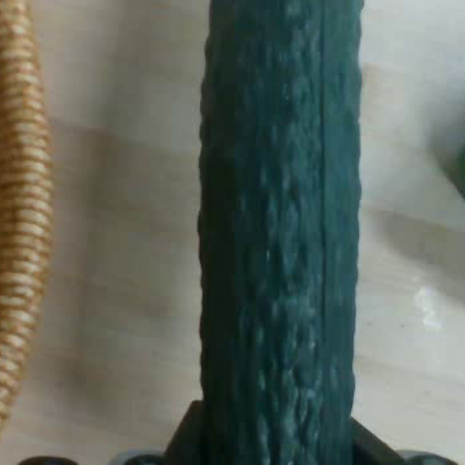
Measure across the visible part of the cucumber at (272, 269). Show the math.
Actual size: about 2.9 cm
Edges: (201, 269), (356, 270)
Size in pixels = sqrt((356 - 201)^2 + (270 - 269)^2) = 155 px
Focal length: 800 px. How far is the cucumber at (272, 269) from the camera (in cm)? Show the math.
Depth = focal length * actual size / size in pixels = 800 * 2.9 / 155 = 15.0 cm
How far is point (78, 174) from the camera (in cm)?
24.5
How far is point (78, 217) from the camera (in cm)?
24.3
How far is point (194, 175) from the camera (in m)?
0.250
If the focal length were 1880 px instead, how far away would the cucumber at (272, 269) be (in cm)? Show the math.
Depth = focal length * actual size / size in pixels = 1880 * 2.9 / 155 = 35.2 cm
